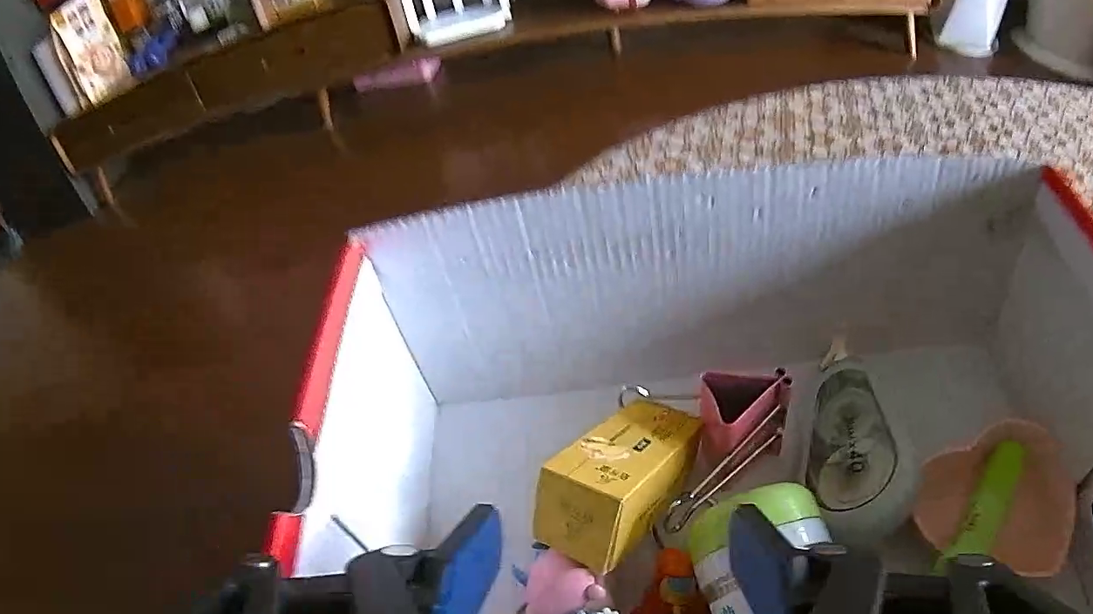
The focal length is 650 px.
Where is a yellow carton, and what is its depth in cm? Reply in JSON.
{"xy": [606, 488], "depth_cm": 21.7}
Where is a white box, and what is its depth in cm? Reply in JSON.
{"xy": [485, 330], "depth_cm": 27.3}
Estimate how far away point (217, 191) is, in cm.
148.0
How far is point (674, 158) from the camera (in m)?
0.422
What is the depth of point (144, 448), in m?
1.000
